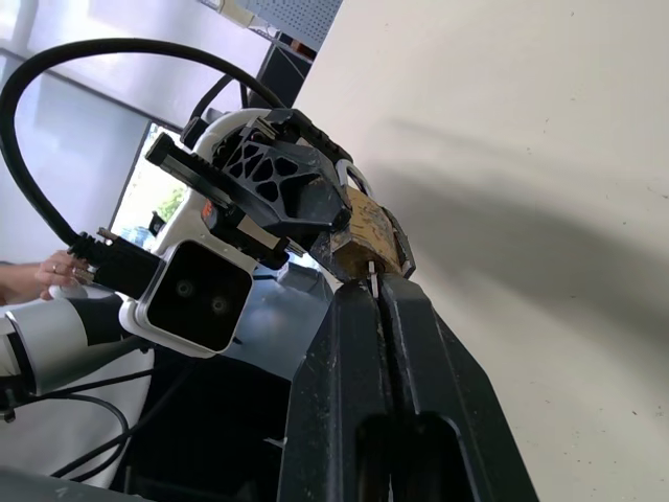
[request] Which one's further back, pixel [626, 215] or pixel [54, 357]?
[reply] Pixel [54, 357].
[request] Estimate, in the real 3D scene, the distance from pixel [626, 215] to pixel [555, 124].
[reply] 6.7 centimeters.
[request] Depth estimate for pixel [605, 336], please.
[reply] 15.3 centimeters.
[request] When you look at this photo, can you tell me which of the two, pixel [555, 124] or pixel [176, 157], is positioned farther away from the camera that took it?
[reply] Pixel [555, 124].
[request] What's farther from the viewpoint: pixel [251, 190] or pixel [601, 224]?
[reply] Pixel [601, 224].
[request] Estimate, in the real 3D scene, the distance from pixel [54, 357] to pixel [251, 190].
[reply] 24.5 centimeters.
